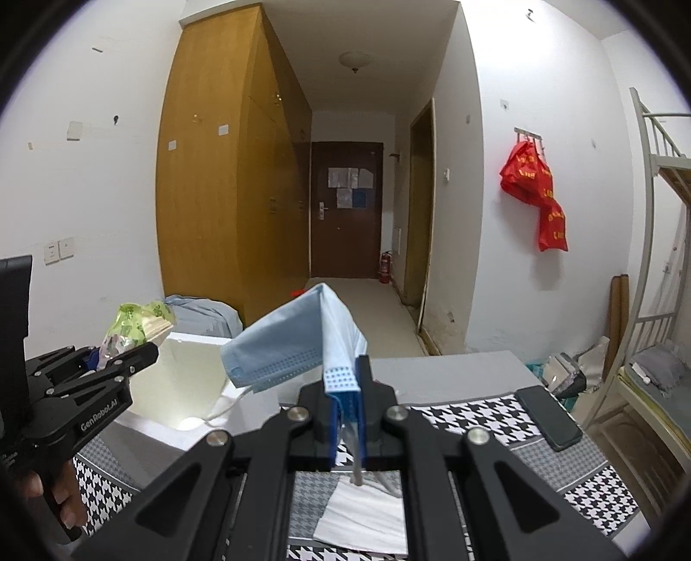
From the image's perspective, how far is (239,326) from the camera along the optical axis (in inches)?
55.18

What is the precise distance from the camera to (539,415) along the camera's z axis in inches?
13.01

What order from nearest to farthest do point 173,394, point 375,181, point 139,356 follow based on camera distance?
point 139,356, point 173,394, point 375,181

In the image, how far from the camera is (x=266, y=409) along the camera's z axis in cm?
26.7

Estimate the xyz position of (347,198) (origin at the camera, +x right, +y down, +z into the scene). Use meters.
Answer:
(0.023, -1.355, 3.606)

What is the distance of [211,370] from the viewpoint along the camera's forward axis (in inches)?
11.66

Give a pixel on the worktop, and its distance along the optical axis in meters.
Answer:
[475,414], 0.374 meters

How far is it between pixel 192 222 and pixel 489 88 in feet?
5.921

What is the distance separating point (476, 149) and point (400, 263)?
81.38 inches

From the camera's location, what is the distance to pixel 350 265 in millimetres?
3897

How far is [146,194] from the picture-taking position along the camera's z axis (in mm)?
1129

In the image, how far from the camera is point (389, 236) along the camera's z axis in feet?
12.316

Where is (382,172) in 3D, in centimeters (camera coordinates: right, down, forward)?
(52.1, -172.7, 347.7)

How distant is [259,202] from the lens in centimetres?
160.5

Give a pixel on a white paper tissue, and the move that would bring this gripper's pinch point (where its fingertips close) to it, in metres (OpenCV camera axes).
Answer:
(367, 514), offset (0.022, 0.203, 0.084)

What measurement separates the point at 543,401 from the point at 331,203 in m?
3.644

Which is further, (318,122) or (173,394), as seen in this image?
(318,122)

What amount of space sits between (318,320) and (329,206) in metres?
3.711

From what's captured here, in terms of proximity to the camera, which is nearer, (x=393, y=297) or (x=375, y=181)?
(x=393, y=297)

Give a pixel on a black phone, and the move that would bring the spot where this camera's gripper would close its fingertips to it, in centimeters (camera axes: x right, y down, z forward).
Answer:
(549, 416), offset (34.9, 17.5, 19.0)
